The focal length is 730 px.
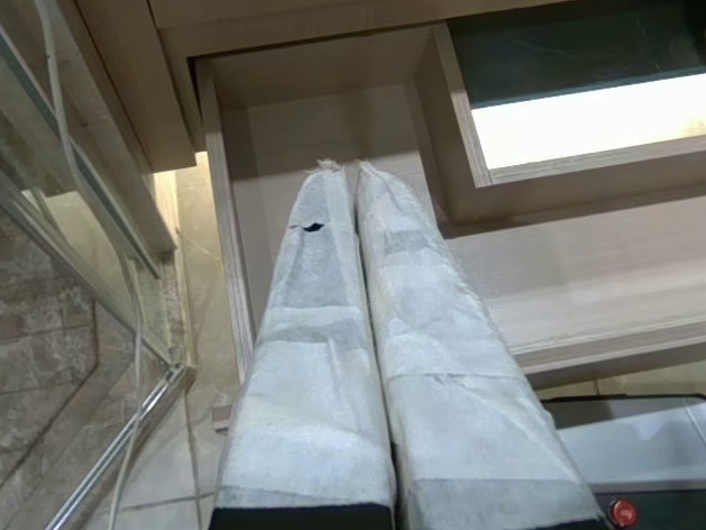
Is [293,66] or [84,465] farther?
[84,465]

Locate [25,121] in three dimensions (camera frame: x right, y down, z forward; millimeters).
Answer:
(-223, -96, 460)

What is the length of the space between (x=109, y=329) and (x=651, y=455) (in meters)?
0.703

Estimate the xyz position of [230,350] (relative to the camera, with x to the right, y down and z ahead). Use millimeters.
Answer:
(-181, 122, 1016)

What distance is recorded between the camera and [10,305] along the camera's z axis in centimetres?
100.2

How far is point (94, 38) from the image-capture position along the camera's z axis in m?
0.608

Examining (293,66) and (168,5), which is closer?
(168,5)

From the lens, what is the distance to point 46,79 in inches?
20.53

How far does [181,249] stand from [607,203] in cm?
58.7

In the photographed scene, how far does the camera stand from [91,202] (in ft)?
2.202

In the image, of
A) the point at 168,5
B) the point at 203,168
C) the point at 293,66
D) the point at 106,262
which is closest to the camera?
the point at 168,5

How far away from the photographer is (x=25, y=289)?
1.012 m

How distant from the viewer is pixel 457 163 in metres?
0.778

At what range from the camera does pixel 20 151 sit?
0.446 metres

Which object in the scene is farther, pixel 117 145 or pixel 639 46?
pixel 639 46

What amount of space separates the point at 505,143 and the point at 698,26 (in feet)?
1.015

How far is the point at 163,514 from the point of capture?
94.6 cm

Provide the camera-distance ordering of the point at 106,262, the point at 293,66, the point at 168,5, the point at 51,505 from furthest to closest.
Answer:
the point at 51,505 → the point at 293,66 → the point at 106,262 → the point at 168,5

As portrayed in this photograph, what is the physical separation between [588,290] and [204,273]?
1.748ft

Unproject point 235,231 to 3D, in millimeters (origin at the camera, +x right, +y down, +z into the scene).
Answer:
(-121, -32, 699)

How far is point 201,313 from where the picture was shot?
1.037 meters

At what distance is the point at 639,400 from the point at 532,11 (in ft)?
1.667

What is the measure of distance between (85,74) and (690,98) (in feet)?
2.463
